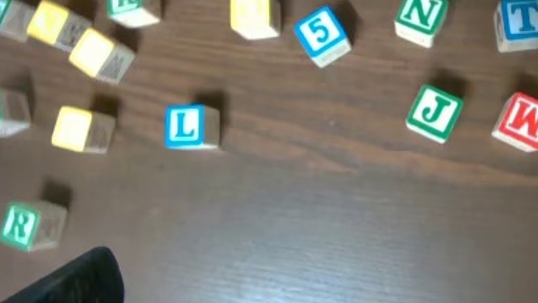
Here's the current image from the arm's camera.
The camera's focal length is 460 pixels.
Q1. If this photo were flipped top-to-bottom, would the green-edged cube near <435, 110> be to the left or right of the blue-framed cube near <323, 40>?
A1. right

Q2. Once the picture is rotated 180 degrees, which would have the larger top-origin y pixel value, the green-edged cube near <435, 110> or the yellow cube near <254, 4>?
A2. the yellow cube

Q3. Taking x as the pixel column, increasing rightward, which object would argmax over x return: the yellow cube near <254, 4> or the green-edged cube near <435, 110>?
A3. the green-edged cube

